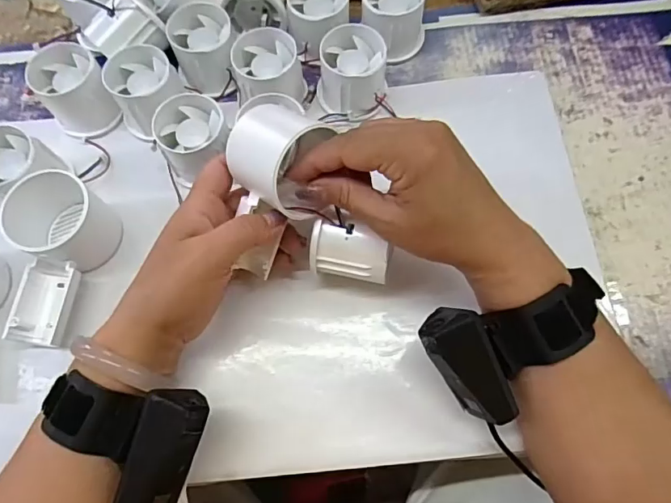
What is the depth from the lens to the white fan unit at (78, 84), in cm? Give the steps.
Edge pixels: (41, 48), (110, 131)
Actual span across the line of sight: about 8.7 cm
Span in pixels = sqrt((110 - 41)^2 + (131 - 48)^2) = 108 px
Focal length: about 470 px
Distance = focal length * actual span / span in pixels = 470 * 8.7 / 108 = 37.9 cm
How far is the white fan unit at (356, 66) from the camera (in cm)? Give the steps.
Edge pixels: (352, 23), (352, 120)
Actual span across the line of sight: about 7.8 cm
Span in pixels = 120 - 23 = 97 px
Distance = focal length * actual span / span in pixels = 470 * 7.8 / 97 = 37.8 cm
